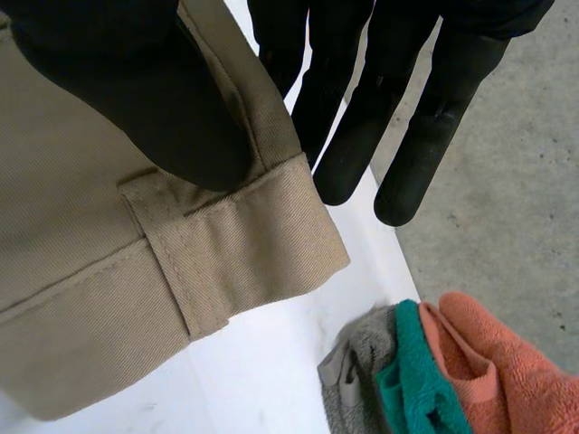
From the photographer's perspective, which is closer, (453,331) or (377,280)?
(453,331)

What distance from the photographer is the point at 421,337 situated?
32.2 cm

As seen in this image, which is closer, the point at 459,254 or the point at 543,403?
the point at 543,403

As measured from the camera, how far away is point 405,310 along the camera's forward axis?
38.7 centimetres

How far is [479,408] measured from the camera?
9.69 inches

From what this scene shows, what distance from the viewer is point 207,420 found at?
0.709ft

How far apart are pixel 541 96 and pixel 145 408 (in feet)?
2.137

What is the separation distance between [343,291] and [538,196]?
0.394m

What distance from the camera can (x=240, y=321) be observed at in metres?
0.265

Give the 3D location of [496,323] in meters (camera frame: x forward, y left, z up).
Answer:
(0.310, -0.184, -0.096)

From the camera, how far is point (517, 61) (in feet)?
1.795

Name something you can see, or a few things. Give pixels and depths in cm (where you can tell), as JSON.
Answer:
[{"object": "orange towel", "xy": [488, 362], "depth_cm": 26.5}, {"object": "waistband", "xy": [109, 289]}]

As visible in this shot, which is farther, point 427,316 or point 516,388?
point 427,316

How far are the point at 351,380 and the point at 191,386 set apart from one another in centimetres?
16.6

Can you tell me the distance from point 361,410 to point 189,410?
0.163m

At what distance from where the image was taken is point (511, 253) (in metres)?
0.605

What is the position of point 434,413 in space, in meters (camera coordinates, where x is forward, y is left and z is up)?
(0.255, -0.107, -0.144)

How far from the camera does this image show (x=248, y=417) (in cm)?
24.3
